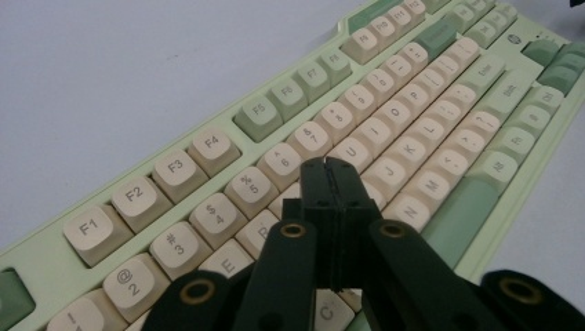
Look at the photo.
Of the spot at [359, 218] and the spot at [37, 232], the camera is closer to the spot at [359, 218].
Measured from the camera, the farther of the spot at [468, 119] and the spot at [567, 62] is the spot at [567, 62].
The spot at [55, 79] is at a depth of 0.200 m.
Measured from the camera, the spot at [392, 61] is 0.176 m away.
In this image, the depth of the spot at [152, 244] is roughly 0.113 m.
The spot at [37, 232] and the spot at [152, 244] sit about 0.048 m from each other.
